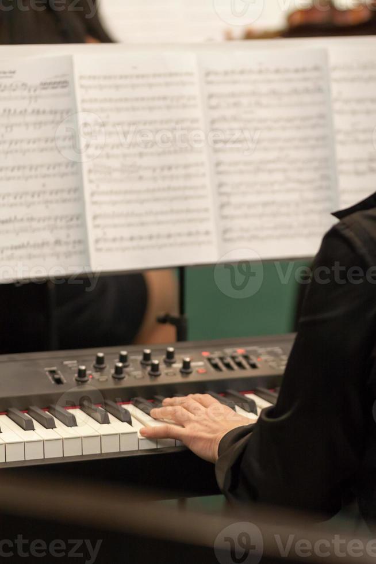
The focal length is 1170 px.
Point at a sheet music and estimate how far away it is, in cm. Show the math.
Position in the image: (145, 162)
Edges: (133, 54), (157, 265)
Span in pixels = sqrt((157 - 133)**2 + (265 - 54)**2) = 212 px
True span ~ 29.0 cm
Depth = focal length * true span / span in pixels = 1170 * 29.0 / 212 = 160.0 cm
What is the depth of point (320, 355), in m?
1.101
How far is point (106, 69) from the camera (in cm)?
160.9
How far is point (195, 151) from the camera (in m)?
1.631
